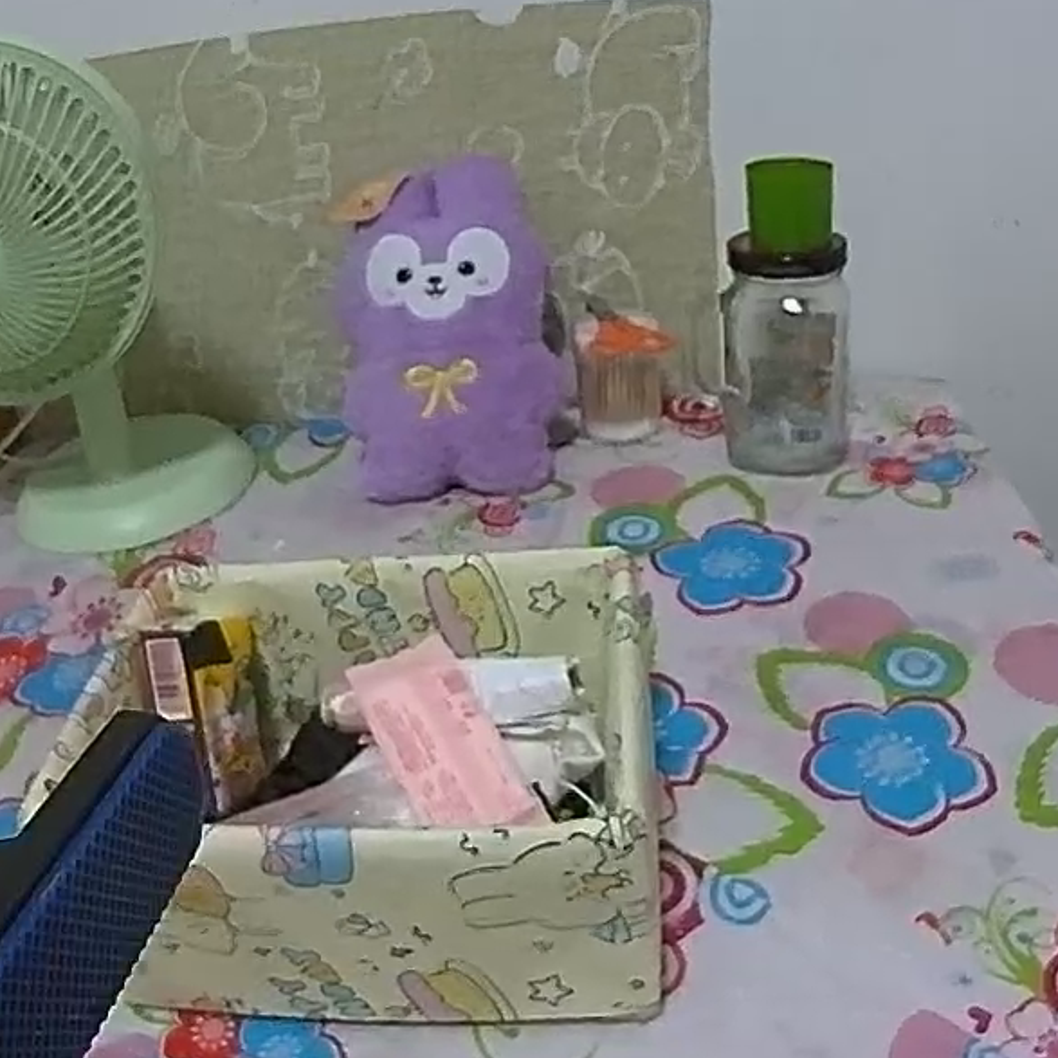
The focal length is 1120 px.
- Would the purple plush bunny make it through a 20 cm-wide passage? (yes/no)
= Yes
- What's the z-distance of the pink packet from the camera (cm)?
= 35
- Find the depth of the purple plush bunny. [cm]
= 67
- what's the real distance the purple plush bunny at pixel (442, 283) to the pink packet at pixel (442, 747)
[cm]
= 37
